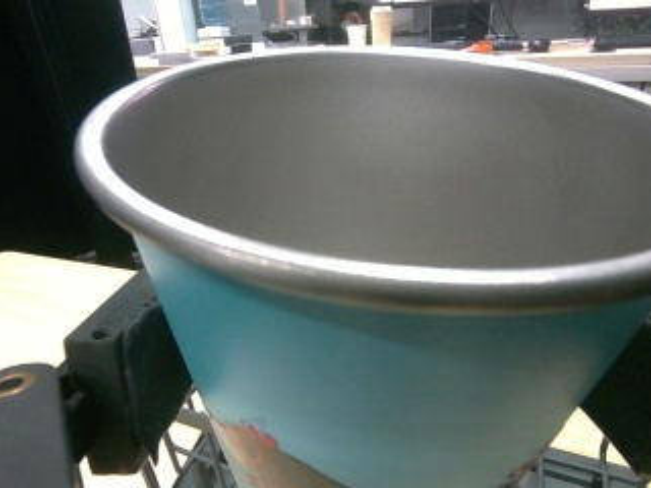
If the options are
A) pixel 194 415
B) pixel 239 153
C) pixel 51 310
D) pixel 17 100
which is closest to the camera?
pixel 239 153

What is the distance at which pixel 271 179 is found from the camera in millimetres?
95

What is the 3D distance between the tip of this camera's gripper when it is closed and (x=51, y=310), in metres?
0.438

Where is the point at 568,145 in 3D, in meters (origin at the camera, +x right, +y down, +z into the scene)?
(0.045, -0.018, 0.081)

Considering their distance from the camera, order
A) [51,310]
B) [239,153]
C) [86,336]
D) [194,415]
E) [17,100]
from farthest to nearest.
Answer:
1. [17,100]
2. [51,310]
3. [194,415]
4. [239,153]
5. [86,336]

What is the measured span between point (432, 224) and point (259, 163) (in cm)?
4.2

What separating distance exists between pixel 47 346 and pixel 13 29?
3.954 ft

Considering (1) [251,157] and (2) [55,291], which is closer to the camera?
(1) [251,157]

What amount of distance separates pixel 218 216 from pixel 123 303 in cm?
2.4

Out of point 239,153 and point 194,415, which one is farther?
point 194,415

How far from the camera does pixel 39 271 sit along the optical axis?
1.688ft

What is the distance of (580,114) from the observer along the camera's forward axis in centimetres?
7.8

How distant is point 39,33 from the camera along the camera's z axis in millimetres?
1191

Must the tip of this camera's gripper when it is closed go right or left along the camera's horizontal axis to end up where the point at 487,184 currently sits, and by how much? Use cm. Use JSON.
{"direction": "right", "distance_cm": 2.4}

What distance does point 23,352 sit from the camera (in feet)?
1.264

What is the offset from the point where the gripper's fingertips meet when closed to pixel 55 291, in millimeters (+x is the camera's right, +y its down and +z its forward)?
(-297, 45, 360)

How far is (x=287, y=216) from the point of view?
3.88 inches

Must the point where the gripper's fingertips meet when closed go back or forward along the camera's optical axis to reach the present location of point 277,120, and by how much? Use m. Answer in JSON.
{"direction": "back", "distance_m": 0.020}

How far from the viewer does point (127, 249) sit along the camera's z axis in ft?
5.052

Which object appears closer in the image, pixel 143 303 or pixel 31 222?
pixel 143 303

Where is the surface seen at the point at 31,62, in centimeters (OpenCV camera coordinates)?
(-82.1, -50.9, 123.6)

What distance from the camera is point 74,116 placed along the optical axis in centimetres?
130.6

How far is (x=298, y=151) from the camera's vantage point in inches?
3.79

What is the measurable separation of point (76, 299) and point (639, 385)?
495 mm

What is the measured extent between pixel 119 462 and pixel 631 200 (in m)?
0.092

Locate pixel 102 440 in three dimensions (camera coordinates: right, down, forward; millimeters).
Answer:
(-35, 31, 69)

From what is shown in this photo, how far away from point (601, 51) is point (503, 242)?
1.329 meters
